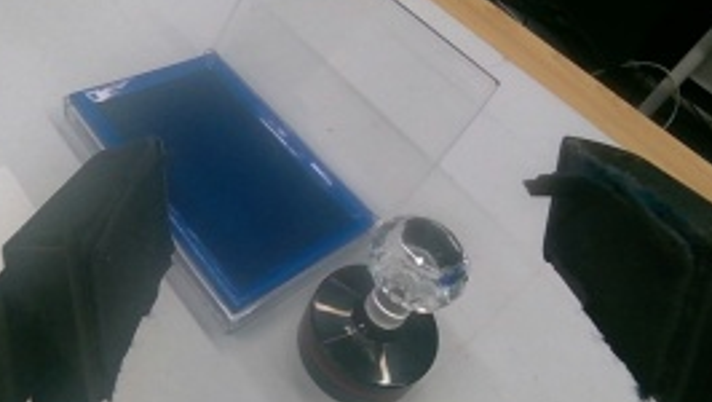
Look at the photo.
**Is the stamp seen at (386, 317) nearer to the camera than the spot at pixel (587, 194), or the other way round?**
spot at pixel (587, 194)

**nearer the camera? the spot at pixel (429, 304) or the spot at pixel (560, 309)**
spot at pixel (429, 304)

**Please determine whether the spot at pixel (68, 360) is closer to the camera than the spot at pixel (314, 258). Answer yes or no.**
Yes

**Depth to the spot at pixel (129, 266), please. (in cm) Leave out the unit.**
8.1

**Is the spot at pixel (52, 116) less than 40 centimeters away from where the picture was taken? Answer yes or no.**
Yes

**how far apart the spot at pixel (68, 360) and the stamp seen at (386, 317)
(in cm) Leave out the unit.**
15.7

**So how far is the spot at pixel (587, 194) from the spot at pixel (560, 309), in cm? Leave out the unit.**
22.1

